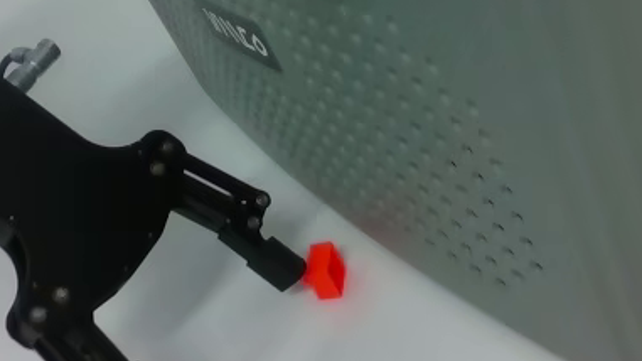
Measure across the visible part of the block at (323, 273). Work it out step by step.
True span ≈ 2.2 cm
Opposite edges: (323, 242), (323, 299)
Apparent span = 299 − 242 = 57 px
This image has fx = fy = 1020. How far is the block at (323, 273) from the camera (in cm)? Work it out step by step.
Distance = focal length × true span / apparent span = 1020 × 2.2 / 57 = 39.4 cm
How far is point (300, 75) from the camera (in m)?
0.326
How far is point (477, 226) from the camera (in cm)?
29.2
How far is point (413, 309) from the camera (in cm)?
36.8
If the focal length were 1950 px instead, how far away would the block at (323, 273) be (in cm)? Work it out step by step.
Distance = focal length × true span / apparent span = 1950 × 2.2 / 57 = 75.3 cm
